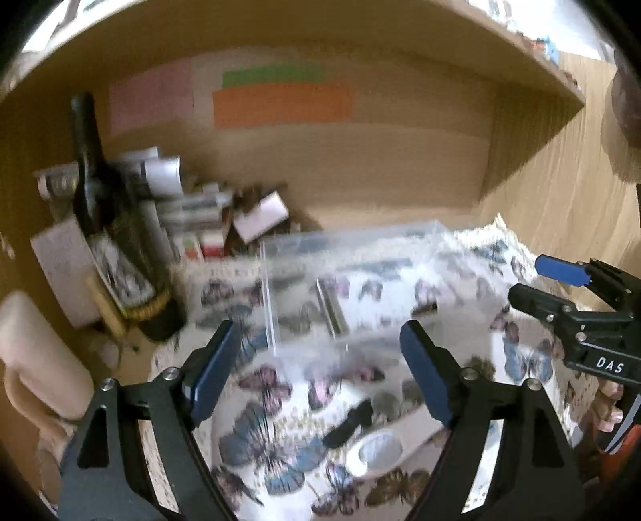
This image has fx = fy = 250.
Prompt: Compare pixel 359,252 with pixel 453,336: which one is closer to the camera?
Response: Closer: pixel 453,336

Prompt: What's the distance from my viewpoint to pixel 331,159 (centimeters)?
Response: Maybe 36.7 cm.

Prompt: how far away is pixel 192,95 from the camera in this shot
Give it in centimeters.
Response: 25.7 cm or so.

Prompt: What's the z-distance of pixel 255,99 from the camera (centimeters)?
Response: 28.7 cm, roughly.

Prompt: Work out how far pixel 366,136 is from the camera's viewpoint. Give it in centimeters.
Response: Pixel 366,136 sits about 35.4 cm away.

